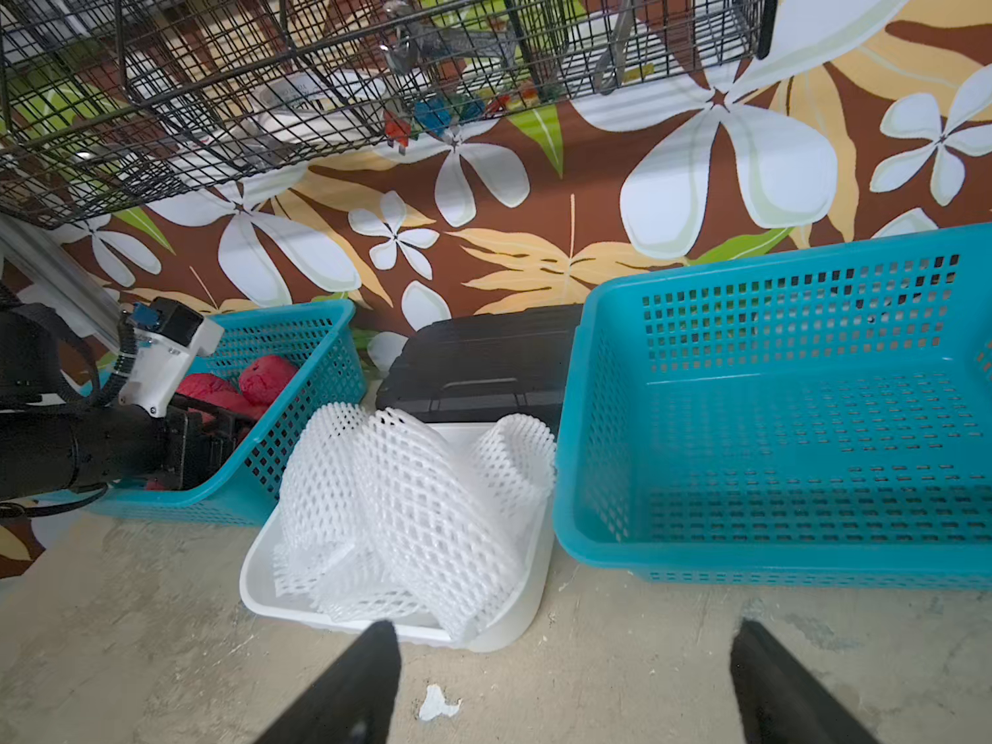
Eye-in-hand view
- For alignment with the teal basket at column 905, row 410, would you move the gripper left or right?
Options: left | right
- right
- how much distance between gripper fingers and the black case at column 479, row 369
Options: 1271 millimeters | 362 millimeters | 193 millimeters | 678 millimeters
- 362 millimeters
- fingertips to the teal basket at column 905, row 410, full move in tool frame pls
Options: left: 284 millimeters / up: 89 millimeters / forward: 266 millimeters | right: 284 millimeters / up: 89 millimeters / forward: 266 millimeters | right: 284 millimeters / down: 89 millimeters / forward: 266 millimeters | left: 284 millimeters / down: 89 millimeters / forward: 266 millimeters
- right: 284 millimeters / down: 89 millimeters / forward: 266 millimeters
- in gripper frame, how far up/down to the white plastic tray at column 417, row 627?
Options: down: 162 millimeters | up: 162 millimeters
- down: 162 millimeters
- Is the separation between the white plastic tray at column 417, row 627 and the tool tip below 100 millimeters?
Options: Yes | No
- No
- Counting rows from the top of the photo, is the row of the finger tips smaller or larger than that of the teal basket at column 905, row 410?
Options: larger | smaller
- larger
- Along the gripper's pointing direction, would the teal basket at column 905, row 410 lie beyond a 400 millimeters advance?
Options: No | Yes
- No
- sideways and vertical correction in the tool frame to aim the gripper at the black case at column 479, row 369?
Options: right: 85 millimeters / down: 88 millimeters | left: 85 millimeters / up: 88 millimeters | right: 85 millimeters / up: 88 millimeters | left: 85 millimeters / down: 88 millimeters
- left: 85 millimeters / down: 88 millimeters
